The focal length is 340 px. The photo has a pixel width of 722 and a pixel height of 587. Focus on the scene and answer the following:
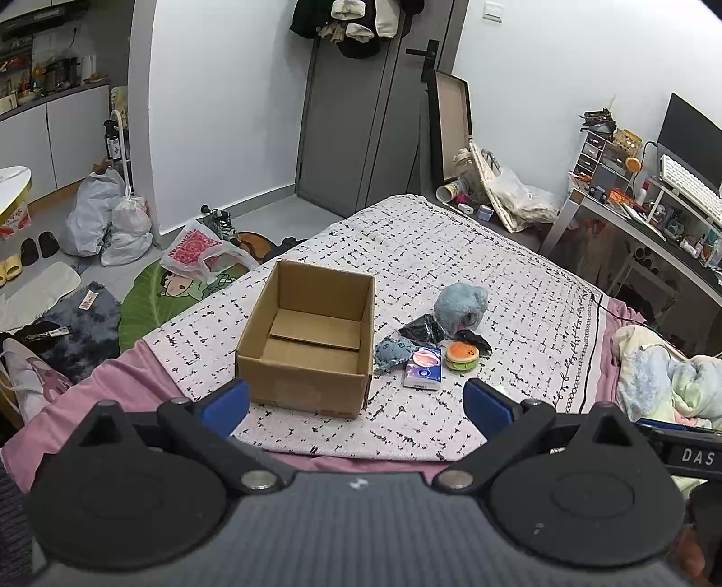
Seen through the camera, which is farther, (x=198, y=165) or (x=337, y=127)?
(x=337, y=127)

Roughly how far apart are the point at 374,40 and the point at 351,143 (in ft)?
1.867

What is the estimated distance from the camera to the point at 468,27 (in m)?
0.982

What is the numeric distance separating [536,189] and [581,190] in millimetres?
361

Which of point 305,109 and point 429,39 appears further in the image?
point 305,109

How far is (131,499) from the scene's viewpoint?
0.146 feet

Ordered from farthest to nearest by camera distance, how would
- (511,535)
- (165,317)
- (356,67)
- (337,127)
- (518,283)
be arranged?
1. (337,127)
2. (356,67)
3. (165,317)
4. (518,283)
5. (511,535)

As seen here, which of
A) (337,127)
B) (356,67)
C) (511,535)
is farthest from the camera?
(337,127)

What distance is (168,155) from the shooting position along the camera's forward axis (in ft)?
3.734

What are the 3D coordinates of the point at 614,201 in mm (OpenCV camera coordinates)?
(805, -313, 788)

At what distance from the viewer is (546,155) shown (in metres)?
1.088

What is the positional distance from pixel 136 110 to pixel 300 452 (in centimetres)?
141.1

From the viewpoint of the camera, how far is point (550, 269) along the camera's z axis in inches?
31.01

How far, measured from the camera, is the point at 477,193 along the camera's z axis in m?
1.090

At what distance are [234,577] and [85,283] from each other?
5.059 feet

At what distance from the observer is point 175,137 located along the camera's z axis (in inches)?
44.00

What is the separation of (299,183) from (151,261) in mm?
1011

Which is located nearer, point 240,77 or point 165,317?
point 165,317

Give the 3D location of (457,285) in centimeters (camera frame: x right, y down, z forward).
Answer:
(17.0, -2.7, 55.3)

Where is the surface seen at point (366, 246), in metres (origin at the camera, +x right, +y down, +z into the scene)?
(0.020, -0.121, 0.737)

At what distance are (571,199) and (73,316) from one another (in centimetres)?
171.3

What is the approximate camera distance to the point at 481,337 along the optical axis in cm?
51.9

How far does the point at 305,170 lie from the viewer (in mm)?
1849
